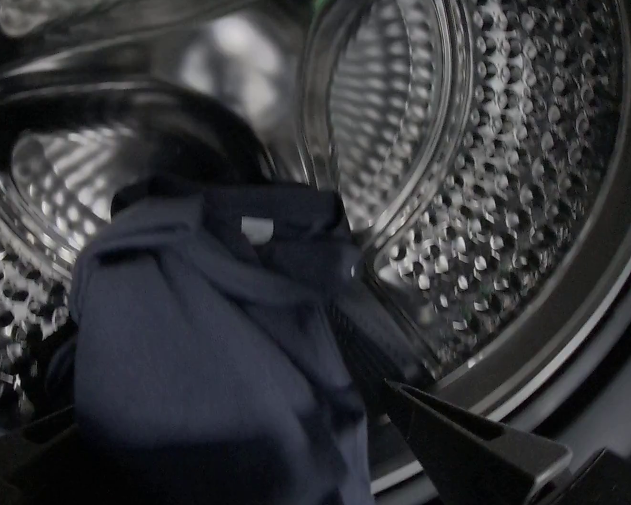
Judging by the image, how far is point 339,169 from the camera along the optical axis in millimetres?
236

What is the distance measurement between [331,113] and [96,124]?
0.627ft

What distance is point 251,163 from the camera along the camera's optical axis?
19.1cm

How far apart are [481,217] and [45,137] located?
0.409 meters

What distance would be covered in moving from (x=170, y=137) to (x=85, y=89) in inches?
3.01

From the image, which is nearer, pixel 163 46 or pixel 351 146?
pixel 163 46

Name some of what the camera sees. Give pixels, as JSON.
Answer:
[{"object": "steel drum", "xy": [527, 135]}, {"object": "dark navy cloth", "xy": [211, 354]}]

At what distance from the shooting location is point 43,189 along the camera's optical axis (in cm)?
12.7

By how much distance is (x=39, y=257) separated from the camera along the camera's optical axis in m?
0.138

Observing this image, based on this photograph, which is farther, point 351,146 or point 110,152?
point 351,146

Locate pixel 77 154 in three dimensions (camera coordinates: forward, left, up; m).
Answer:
(0.134, 0.189, 0.085)

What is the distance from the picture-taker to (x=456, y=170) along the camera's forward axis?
276mm

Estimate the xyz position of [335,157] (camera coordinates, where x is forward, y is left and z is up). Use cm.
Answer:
(22.6, -2.0, 8.7)

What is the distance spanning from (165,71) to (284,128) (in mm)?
99

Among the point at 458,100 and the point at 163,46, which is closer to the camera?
the point at 163,46

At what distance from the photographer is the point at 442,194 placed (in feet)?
0.933

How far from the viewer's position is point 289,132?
190 mm

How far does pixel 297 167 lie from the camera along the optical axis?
0.210 m
